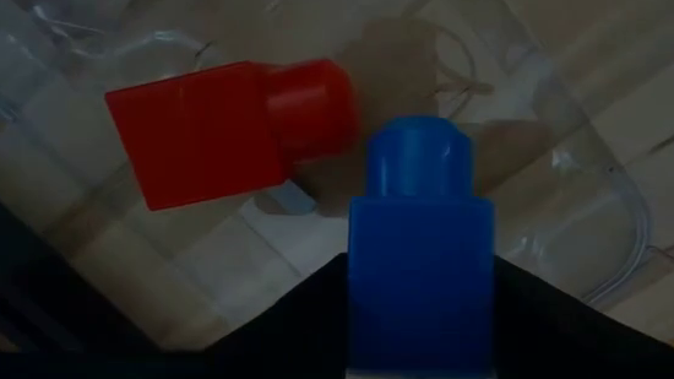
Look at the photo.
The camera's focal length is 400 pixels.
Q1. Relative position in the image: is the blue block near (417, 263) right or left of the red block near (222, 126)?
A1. right

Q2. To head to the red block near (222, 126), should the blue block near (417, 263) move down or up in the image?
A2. up

